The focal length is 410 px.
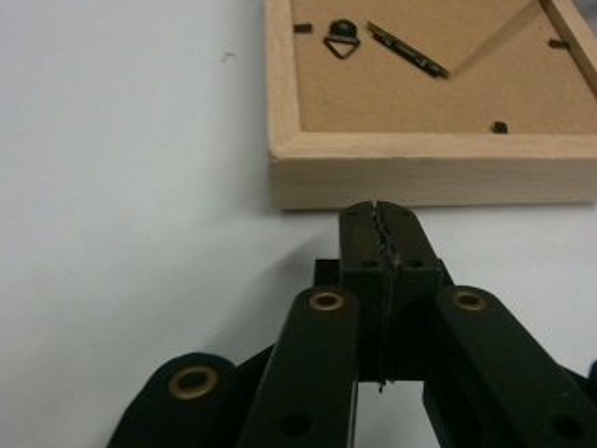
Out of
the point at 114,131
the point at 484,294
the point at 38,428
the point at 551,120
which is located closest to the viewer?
the point at 484,294

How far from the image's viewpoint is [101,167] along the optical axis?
0.14m

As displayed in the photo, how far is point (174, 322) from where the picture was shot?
0.11 m

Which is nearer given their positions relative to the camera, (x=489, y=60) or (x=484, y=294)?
(x=484, y=294)

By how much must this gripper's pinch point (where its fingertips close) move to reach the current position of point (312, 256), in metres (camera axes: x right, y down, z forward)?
(-0.016, 0.002, 0.012)

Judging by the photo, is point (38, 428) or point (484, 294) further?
point (38, 428)

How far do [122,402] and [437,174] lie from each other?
10.2 centimetres

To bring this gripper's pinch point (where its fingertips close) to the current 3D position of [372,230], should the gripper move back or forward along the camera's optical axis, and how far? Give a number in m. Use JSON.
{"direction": "back", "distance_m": 0.029}

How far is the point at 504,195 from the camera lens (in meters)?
0.13

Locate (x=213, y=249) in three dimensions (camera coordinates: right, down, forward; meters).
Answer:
(-0.025, 0.008, 0.125)

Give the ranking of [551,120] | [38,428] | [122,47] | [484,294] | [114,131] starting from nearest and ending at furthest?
[484,294] → [38,428] → [551,120] → [114,131] → [122,47]

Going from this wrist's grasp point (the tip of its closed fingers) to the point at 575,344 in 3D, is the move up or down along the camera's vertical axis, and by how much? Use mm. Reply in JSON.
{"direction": "down", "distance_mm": 28}

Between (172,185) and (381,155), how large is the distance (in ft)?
0.23

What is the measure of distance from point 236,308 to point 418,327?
5.8 cm

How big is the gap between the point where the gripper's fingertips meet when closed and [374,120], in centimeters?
3.9

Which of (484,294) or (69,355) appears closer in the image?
(484,294)

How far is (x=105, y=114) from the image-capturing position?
0.15 metres

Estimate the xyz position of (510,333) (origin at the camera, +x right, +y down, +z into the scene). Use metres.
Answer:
(0.032, 0.017, 0.059)

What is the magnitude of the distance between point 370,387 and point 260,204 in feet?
0.21

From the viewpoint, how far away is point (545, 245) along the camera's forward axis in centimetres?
12.9

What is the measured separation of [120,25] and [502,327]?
0.18m

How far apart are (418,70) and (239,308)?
0.10m

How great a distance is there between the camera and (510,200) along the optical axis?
0.13m

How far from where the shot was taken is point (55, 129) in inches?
5.74

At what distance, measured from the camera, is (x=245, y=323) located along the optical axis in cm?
11.3

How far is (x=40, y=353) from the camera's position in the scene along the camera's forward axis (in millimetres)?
108

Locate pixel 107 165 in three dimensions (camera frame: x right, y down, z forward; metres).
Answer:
(-0.062, -0.019, 0.139)
